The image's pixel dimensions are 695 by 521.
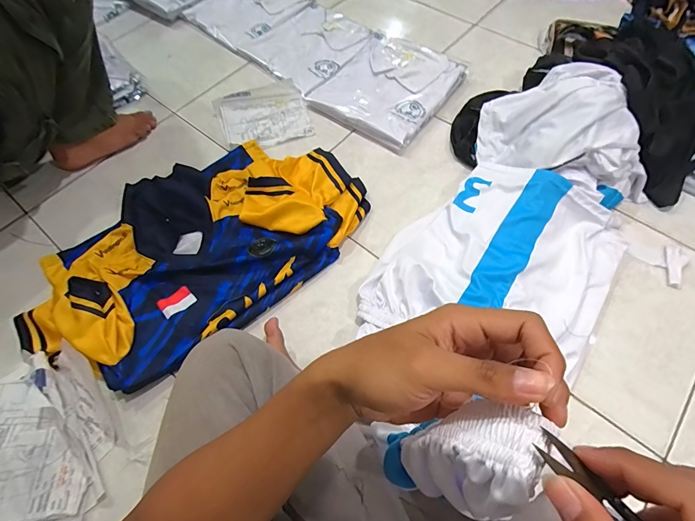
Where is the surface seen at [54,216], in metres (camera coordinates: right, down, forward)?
(-0.591, -0.090, 0.725)

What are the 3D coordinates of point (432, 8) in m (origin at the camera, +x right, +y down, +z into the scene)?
(0.243, -0.725, 1.032)

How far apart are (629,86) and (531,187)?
0.265 meters

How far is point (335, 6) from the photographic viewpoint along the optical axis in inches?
40.13

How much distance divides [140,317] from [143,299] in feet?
0.124

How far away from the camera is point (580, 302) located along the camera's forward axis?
2.055ft

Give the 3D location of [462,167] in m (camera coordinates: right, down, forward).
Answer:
(0.252, -0.203, 0.783)

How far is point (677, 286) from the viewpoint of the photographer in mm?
655

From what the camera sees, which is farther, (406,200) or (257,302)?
(406,200)

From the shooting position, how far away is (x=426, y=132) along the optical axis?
32.90 inches

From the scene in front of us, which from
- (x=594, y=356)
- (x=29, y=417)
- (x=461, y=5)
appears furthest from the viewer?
(x=461, y=5)

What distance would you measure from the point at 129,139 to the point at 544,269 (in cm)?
89.0

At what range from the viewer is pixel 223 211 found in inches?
26.99

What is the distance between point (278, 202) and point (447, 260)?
340 millimetres

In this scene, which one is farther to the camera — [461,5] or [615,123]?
[461,5]

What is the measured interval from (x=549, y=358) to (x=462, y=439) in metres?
0.066

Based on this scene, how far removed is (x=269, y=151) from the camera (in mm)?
796

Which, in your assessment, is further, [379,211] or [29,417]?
[379,211]

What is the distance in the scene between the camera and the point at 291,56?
0.919 m

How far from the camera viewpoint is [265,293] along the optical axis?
0.644m

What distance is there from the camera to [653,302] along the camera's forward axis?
0.648 metres

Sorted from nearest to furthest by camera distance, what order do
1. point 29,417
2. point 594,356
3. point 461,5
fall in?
point 29,417 < point 594,356 < point 461,5

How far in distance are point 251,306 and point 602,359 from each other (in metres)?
0.601
